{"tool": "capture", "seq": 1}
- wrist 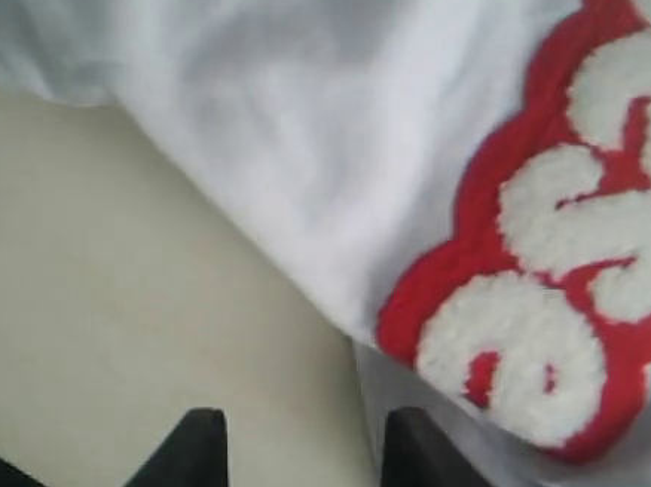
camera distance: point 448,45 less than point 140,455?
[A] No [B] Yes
[B] Yes
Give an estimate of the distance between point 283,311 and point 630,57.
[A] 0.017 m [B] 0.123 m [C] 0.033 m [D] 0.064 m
[B] 0.123 m
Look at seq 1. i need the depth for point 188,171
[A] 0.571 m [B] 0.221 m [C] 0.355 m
[B] 0.221 m
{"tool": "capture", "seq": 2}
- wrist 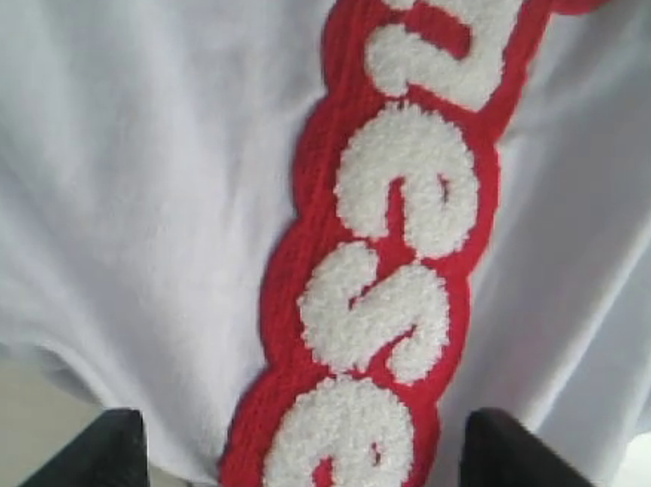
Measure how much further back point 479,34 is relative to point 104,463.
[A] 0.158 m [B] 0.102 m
[B] 0.102 m
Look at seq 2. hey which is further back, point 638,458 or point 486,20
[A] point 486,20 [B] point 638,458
[B] point 638,458
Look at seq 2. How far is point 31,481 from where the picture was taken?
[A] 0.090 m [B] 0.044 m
[A] 0.090 m
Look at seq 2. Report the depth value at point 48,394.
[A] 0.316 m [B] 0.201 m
[B] 0.201 m
